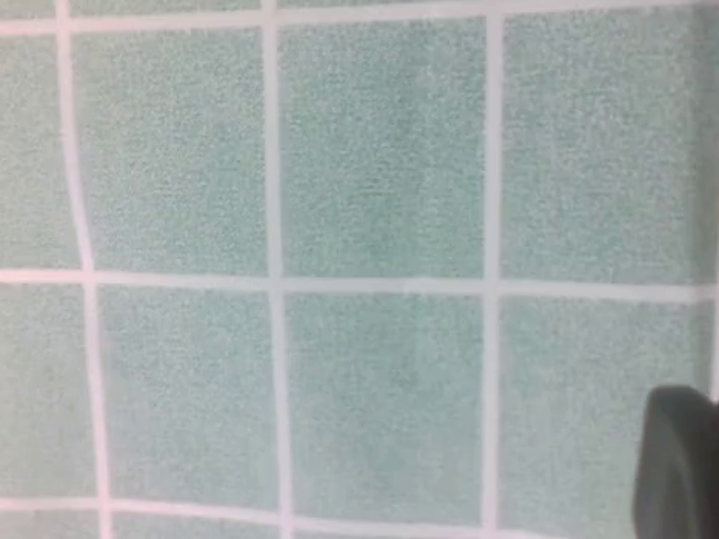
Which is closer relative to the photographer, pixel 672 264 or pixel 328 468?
pixel 672 264

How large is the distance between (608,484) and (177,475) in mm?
83

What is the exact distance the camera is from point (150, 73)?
0.172 metres

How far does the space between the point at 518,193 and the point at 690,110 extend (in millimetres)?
30

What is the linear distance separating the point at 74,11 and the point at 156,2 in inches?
0.64

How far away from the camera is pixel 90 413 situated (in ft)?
0.614

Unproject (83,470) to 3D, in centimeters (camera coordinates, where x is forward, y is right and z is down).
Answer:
(19.0, -5.6, 4.1)

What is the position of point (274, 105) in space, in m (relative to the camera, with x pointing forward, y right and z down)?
(0.167, -0.015, -0.029)

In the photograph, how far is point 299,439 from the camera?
177 mm

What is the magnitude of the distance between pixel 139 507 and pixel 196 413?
0.025 metres

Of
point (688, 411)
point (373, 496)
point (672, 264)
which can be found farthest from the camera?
point (373, 496)

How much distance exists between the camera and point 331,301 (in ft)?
0.561

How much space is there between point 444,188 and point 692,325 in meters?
0.048

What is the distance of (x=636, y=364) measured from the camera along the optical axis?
160 millimetres

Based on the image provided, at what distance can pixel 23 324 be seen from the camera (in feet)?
0.614

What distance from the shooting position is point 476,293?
0.541 ft

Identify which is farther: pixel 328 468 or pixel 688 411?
pixel 328 468

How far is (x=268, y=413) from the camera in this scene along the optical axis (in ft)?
0.584

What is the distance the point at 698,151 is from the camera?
15.2cm

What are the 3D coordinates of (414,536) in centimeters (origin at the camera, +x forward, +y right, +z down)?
(17.6, 1.0, 5.1)

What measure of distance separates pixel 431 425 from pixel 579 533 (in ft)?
0.107

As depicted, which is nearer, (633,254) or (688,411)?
(688,411)

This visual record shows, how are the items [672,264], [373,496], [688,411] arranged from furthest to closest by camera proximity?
[373,496], [672,264], [688,411]
